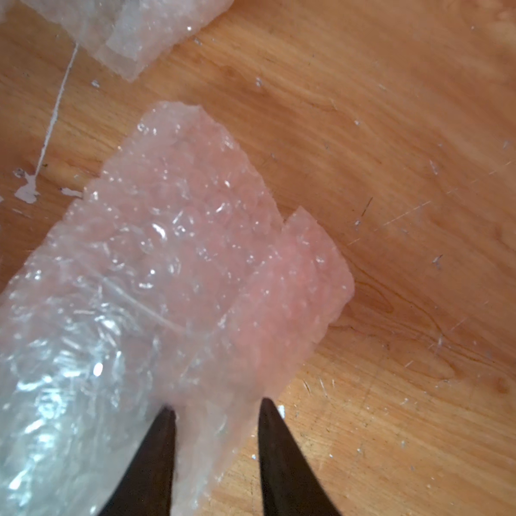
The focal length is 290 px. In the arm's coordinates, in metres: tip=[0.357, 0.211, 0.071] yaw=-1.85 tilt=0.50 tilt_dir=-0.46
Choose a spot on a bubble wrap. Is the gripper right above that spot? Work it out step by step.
Bubble wrap: pixel (125, 31)
Where the gripper would land: (209, 359)
Error right in the picture ≈ -0.043 m
Error up in the picture ≈ 0.148 m
Picture right, in the arm's axes = (cos(yaw), sin(yaw)) = (cos(-1.85), sin(-1.85)) = (-0.276, -0.961)
Picture up, in the arm's axes = (-sin(yaw), cos(yaw)) = (0.961, -0.276)
Move = error right · picture right + error up · picture up = -0.043 · (-0.276, -0.961) + 0.148 · (0.961, -0.276) = (0.154, 0.000) m
Target = tip + move = (0.357, 0.211) + (0.154, 0.000) = (0.511, 0.211) m
Length of the move = √(0.154² + 0.000²) = 0.154 m
Lined up (within 0.02 m)? 0.154 ≥ 0.02, so no
